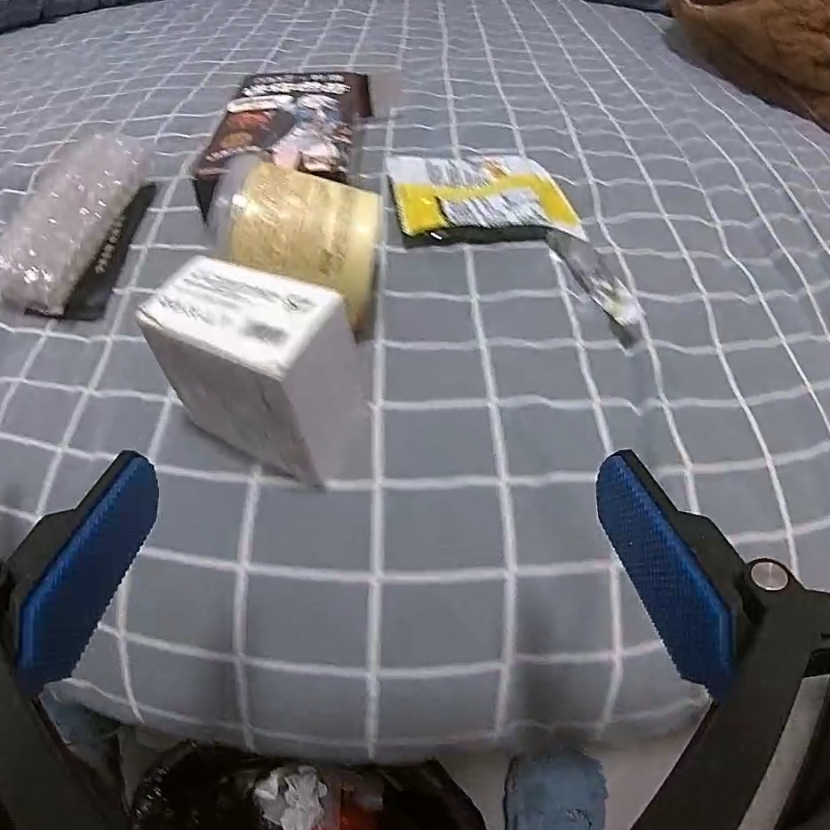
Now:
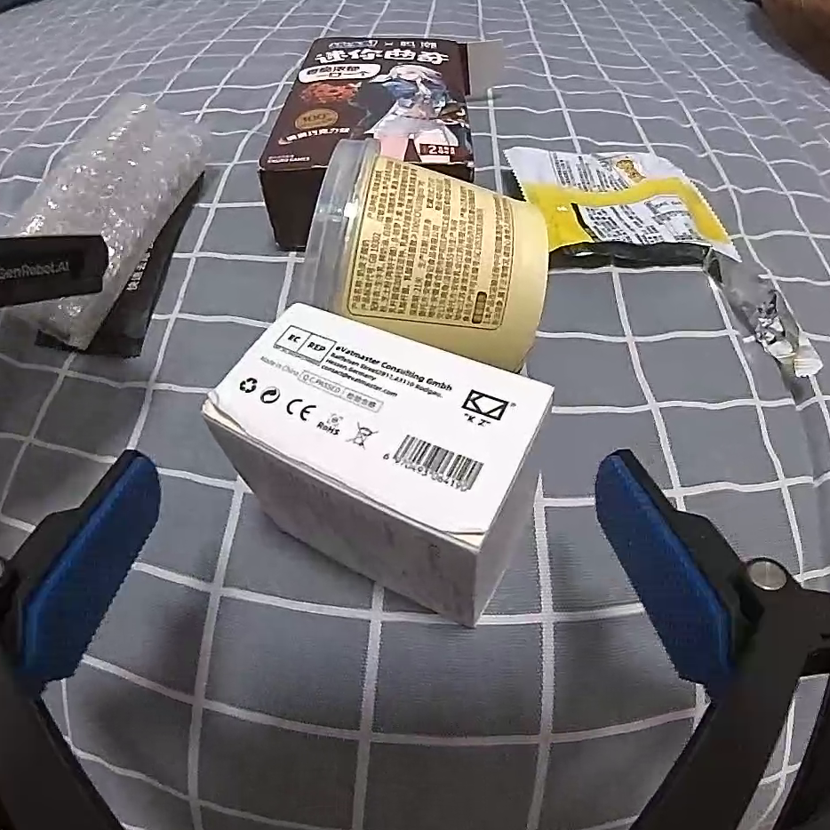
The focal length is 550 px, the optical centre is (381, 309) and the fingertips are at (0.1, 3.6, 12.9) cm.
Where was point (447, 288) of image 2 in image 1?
[303, 248]
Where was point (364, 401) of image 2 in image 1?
[230, 305]
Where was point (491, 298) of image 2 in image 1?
[334, 255]
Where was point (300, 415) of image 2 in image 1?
[192, 315]
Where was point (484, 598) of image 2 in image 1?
[325, 457]
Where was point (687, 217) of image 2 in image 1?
[536, 204]
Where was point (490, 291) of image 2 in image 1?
[333, 251]
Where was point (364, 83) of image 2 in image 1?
[276, 111]
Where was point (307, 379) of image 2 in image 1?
[199, 296]
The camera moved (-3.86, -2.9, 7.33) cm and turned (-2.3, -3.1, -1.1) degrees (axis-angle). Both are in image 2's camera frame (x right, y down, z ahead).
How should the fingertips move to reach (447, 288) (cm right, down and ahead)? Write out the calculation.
In image 1: (303, 248)
Lens distortion: small
Without the rotation = (303, 248) rotated by (2.3, 3.1, 1.1) degrees = (334, 225)
Shift in x = 334 − 447 = -113 px
Pixels from centre = 334 − 381 = -47 px
Depth = (focal length × move right − pixels from centre × move ahead) / shift = (550 × (-3.86) − (-47) × 7.33) / (-113) = (-2123 − (-344.51)) / (-113) = -1778.49 / (-113) = 15.7 cm
Right of the camera = (x − centre x) × depth / focal length = (447 − 381) × 15.7 / 550 = 1.9 cm
Down from the camera = (y − centre y) × depth / focal length = (288 − 309) × 15.7 / 550 = -0.6 cm
From the fingertips = (right, down, depth) − fingertips = (1.9, -0.6, 15.7) − (0.1, 3.6, 12.9) = (1.8, -4.2, 2.8) cm
If I closed now, would that point be between the fingertips? no
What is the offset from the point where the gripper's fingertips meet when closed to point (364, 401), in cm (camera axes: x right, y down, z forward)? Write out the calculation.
In image 1: (230, 305)
Lens distortion: small
Without the rotation = (230, 305) rotated by (2.3, 3.1, 1.1) degrees = (262, 281)
Shift in y = 281 − 401 = -120 px
Pixels from centre = 281 − 309 = -28 px
Depth = (focal length × move down − pixels from centre × move ahead) / shift = (550 × (-2.9) − (-28) × 7.33) / (-120) = (-1595 − (-205.24)) / (-120) = -1389.76 / (-120) = 11.6 cm
Right of the camera = (x − centre x) × depth / focal length = (364 − 381) × 11.6 / 550 = -0.4 cm
Down from the camera = (y − centre y) × depth / focal length = (401 − 309) × 11.6 / 550 = 1.9 cm
From the fingertips = (right, down, depth) − fingertips = (-0.4, 1.9, 11.6) − (0.1, 3.6, 12.9) = (-0.5, -1.7, -1.3) cm
If I closed now, would that point be between the fingertips? no
